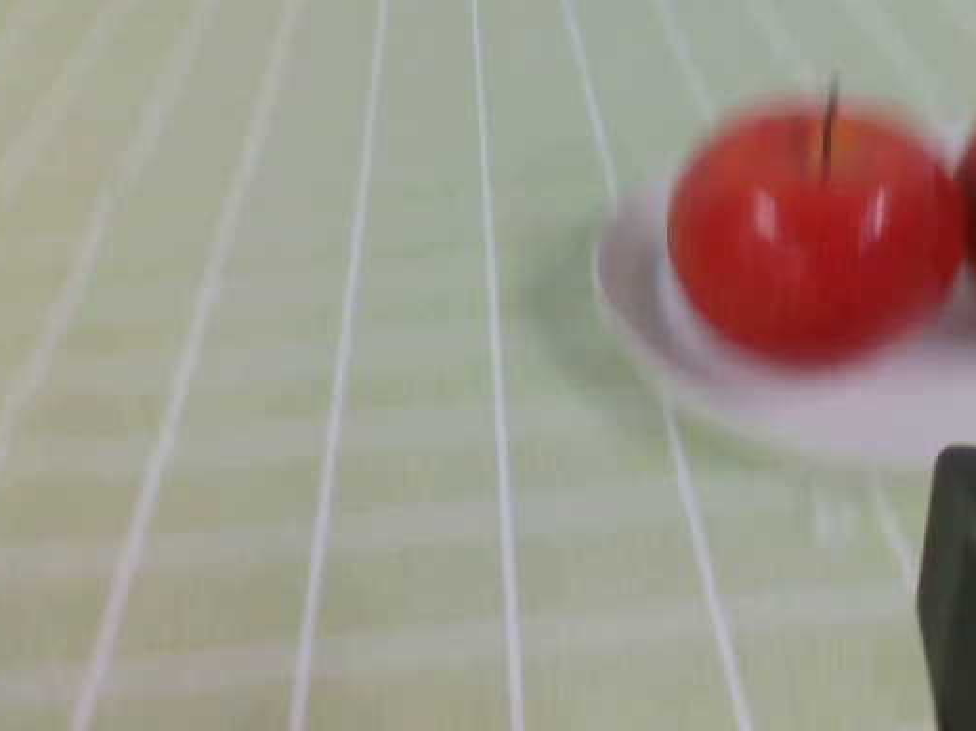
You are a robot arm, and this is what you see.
Prompt: Ignore everything else; how wide is the apple seen at 818,216? Answer in centimetres. Number only.
Response: 7.7

Prompt: Estimate how far the white plate seen at 975,378 lies from the apple seen at 818,216 in the physical scene. Answer in centimetres. Number only.
Response: 7.8

